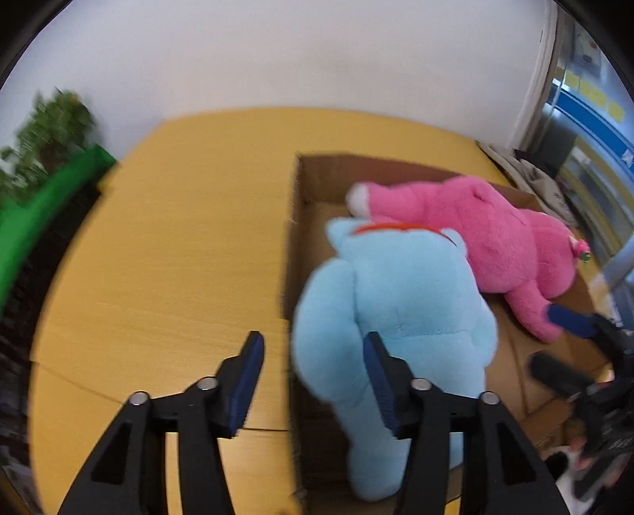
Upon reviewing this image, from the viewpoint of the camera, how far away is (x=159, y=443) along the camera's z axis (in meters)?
0.054

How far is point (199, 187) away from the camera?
0.344 m

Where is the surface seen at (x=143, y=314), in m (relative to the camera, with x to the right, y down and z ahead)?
(-0.184, 0.046, 0.215)

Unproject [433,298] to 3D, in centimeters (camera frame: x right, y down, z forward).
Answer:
(6.6, 1.4, 12.2)

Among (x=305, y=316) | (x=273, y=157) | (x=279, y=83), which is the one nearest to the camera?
(x=305, y=316)

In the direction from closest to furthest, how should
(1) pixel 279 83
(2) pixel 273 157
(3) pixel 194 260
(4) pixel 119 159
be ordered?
1. (3) pixel 194 260
2. (2) pixel 273 157
3. (1) pixel 279 83
4. (4) pixel 119 159

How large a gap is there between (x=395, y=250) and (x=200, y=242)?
0.236m

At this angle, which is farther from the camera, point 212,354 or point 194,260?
point 194,260

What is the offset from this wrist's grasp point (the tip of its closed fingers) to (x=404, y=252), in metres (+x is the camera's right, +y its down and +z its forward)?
(0.053, -0.046, 0.002)

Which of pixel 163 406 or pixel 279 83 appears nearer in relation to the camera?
pixel 163 406

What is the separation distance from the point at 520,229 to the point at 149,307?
1.328ft

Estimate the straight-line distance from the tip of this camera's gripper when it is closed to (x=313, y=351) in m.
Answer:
0.023

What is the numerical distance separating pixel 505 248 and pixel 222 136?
22.02 inches

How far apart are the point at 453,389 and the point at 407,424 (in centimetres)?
6.6

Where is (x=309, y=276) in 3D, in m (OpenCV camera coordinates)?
(-0.004, 0.004, 0.247)

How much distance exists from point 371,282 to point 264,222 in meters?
0.207

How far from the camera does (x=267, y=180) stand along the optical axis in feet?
1.176

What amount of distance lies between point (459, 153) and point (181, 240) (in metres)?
0.686

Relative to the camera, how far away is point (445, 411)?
0.198 feet

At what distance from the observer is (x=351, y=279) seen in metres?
0.133

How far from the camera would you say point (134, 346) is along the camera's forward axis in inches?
7.62

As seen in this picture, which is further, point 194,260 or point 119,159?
point 119,159

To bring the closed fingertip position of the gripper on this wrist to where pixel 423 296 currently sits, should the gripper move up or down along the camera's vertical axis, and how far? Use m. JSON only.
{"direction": "up", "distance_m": 0.022}

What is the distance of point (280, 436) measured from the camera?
0.548 feet

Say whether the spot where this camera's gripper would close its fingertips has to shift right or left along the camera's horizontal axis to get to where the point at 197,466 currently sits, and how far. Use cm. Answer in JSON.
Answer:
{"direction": "left", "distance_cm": 2.8}

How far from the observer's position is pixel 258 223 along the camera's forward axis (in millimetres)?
300

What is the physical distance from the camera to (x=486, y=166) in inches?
20.06
